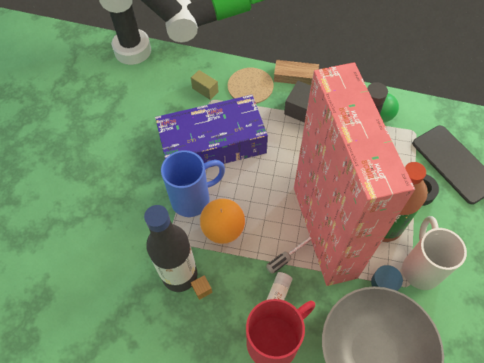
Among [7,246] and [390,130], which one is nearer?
[7,246]

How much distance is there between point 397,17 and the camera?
2.354 meters

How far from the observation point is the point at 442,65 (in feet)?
7.216

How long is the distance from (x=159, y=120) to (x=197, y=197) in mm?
177

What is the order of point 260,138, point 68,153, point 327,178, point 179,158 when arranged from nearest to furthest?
point 327,178 < point 179,158 < point 260,138 < point 68,153

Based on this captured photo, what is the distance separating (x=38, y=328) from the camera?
75.7 cm

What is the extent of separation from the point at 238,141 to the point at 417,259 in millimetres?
355

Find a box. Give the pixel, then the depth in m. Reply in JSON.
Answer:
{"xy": [347, 174], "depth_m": 0.558}

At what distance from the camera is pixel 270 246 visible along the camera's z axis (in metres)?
0.818

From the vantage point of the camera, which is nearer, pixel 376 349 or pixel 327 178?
pixel 327 178

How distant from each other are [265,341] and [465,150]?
51.4 cm

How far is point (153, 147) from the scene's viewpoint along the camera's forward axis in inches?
36.29

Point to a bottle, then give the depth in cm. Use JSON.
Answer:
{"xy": [169, 250], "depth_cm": 64.6}

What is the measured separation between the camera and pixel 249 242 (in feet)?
2.696

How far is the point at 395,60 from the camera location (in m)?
2.219

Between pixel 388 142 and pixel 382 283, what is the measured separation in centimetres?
30.0

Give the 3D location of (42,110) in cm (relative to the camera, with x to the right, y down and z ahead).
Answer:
(-40.4, -14.3, 96.8)

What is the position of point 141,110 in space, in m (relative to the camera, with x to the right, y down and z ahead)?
(-0.202, -0.143, 0.965)

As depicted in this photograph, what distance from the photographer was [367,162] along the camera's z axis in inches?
20.97
